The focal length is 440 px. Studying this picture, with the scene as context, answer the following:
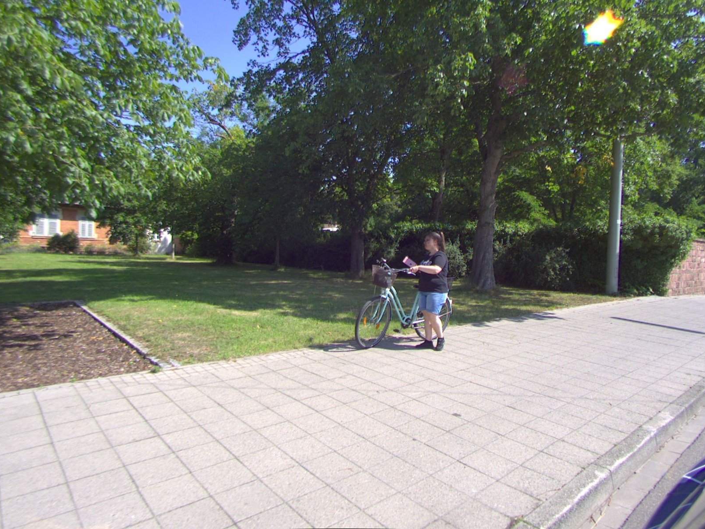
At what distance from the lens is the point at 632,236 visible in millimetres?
13826

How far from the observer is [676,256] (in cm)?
1404

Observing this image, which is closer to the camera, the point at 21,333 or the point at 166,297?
the point at 21,333

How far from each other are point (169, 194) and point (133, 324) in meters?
20.0

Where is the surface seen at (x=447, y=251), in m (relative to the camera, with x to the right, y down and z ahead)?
(3.98, -0.54, 18.41)

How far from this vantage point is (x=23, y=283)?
12.0 meters

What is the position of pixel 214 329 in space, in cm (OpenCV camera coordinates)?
(-207, 93, 655)

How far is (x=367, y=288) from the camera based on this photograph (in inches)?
224

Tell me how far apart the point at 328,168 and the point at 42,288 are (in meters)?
9.59

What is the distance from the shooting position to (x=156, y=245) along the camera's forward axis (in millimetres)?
48275

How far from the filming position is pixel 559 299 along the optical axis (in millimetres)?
12287

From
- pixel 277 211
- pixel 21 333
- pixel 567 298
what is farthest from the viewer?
pixel 277 211

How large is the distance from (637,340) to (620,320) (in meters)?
1.92

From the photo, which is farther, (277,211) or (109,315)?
(277,211)

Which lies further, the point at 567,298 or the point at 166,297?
the point at 567,298

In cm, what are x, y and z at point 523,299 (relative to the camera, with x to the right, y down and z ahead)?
(465, 92, 1203)

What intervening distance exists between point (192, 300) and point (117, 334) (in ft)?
11.0

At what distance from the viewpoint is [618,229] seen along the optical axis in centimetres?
1424

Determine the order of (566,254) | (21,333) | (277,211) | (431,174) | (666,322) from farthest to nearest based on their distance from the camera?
(431,174) → (566,254) → (277,211) → (666,322) → (21,333)

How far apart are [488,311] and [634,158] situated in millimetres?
10077

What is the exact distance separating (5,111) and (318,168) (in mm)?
10695

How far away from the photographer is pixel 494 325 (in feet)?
25.9

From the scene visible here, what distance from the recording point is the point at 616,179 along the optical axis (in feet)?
46.1
